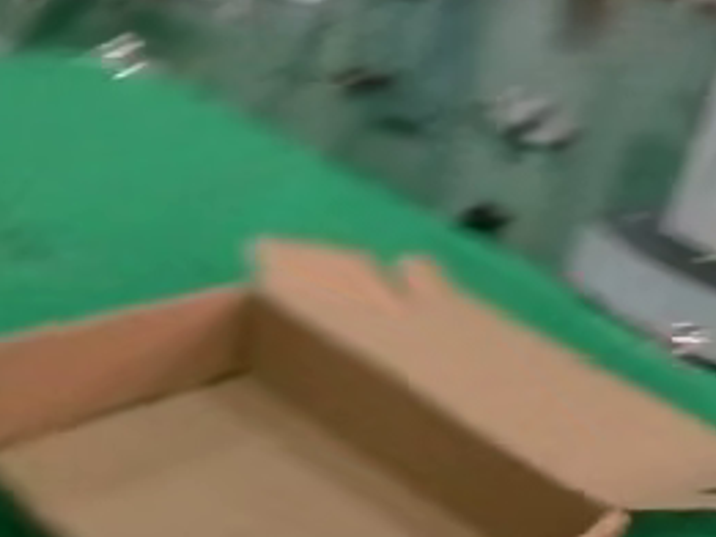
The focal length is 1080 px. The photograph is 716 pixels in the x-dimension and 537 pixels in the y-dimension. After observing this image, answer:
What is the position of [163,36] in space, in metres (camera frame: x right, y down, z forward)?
(-0.757, -0.894, 4.408)

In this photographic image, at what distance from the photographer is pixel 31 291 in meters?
0.65

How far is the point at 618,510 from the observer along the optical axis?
48.1 cm

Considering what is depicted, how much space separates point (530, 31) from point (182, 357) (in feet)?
18.41

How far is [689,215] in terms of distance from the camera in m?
2.59

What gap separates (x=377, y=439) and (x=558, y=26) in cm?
597.0

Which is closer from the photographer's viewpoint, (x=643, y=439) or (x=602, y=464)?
(x=602, y=464)

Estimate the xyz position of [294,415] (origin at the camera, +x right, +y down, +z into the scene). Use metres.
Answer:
(-0.034, 0.081, 0.591)

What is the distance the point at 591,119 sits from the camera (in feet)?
15.37

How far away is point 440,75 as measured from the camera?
15.596 ft

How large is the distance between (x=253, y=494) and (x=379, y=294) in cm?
23.1

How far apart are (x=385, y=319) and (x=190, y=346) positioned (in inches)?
5.49

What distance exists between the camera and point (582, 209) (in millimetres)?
3601

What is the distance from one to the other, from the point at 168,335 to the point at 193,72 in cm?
360.5

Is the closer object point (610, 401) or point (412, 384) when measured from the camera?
point (412, 384)

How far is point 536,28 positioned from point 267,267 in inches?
222.78

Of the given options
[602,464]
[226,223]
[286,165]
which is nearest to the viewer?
[602,464]

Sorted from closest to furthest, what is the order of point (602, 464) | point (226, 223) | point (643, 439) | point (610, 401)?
point (602, 464) < point (643, 439) < point (610, 401) < point (226, 223)

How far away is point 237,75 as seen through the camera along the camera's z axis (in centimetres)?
414.0

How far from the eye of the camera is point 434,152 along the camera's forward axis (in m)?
3.82

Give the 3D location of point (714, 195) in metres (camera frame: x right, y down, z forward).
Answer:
(0.845, -0.170, 2.545)

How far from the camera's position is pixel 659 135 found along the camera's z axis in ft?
15.27
